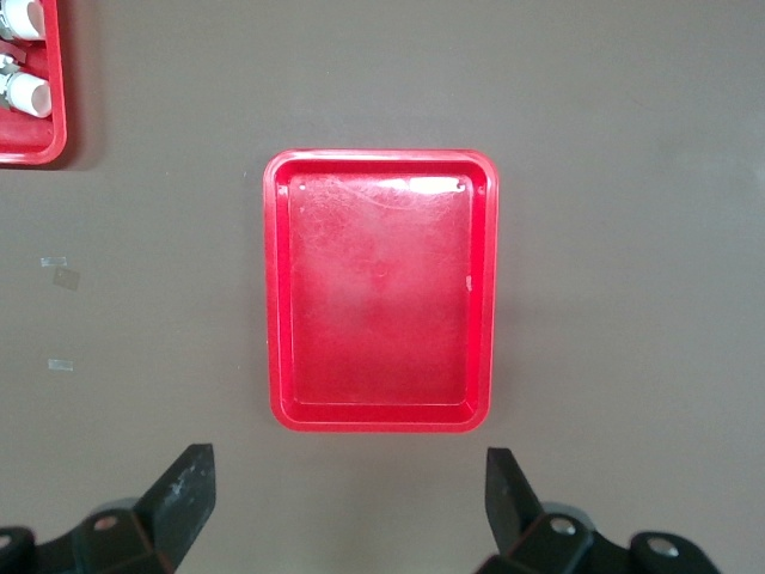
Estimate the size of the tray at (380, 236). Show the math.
Real size ≈ 33.0 cm
Opposite edges: (381, 151), (381, 431)
Size in pixels = 431 - 151 = 280 px
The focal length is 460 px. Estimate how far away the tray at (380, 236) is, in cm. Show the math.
Distance = focal length × real size / size in pixels = 460 × 33.0 / 280 = 54.2 cm
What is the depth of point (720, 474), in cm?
59.6
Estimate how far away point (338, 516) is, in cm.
61.0
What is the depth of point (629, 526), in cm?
60.8
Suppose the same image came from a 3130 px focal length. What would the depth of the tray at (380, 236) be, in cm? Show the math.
Distance = focal length × real size / size in pixels = 3130 × 33.0 / 280 = 368.9 cm
